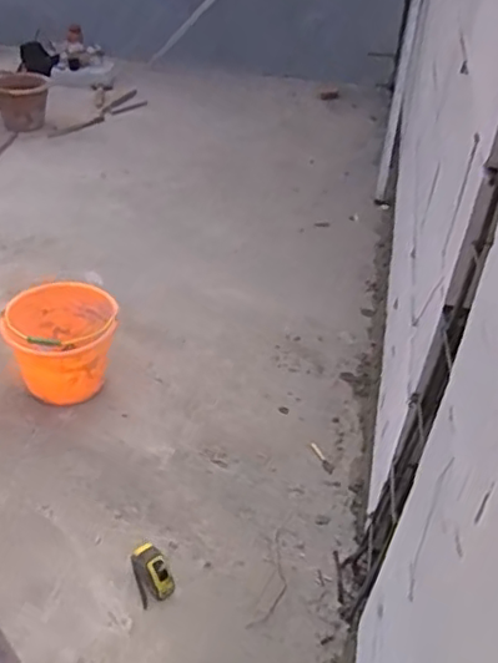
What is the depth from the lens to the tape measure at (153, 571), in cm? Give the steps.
Edge pixels: (143, 543), (161, 601)
Physical size parallel to the image plane ≈ 11.8 cm
Size in pixels = √((161 - 143)² + (601 - 543)²) = 61 px
Focal length ≈ 700 px
Depth = focal length × physical size / size in pixels = 700 × 11.8 / 61 = 135.4 cm
